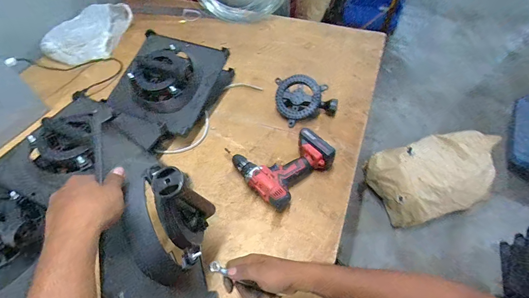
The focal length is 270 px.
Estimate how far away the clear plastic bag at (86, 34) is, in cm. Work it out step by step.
Opposite edges: (47, 57), (130, 6)
Real span ≈ 38.5 cm
Span in the image = sqrt((130 - 47)^2 + (57 - 6)^2) = 97 px
Distance = focal length * real span / span in the image = 270 * 38.5 / 97 = 107.2 cm
